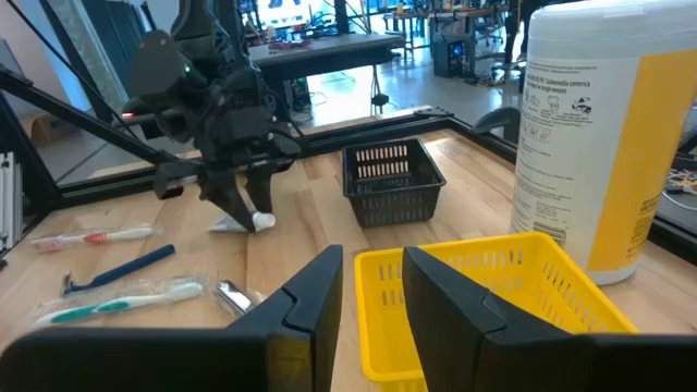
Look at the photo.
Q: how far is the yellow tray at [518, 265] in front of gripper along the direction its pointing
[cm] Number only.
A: 15.3
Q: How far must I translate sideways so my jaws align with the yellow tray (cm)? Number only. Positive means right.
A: 13.0
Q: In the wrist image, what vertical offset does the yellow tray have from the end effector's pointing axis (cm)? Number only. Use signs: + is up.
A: -9.6
